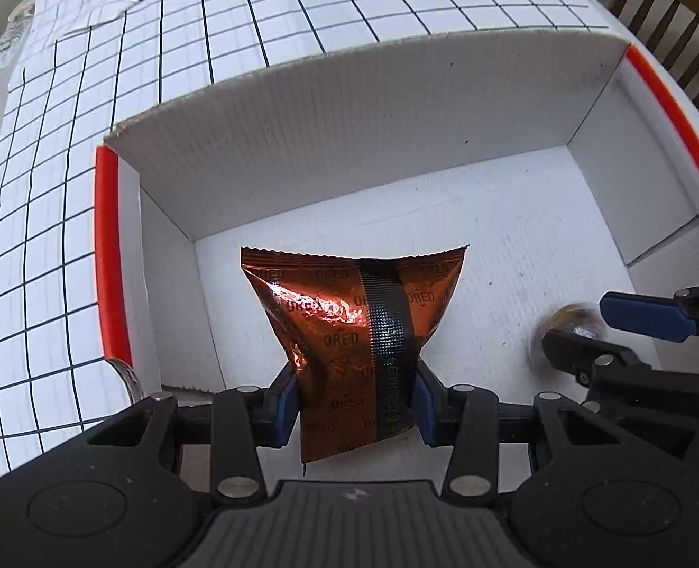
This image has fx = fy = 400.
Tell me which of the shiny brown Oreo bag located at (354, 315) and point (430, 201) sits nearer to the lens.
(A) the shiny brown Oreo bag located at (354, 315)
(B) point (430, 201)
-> (A)
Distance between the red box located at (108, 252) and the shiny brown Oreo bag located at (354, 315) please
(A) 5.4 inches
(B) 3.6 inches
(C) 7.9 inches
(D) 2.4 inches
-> (B)
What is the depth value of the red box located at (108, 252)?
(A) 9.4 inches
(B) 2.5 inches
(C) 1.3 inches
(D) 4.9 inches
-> (D)
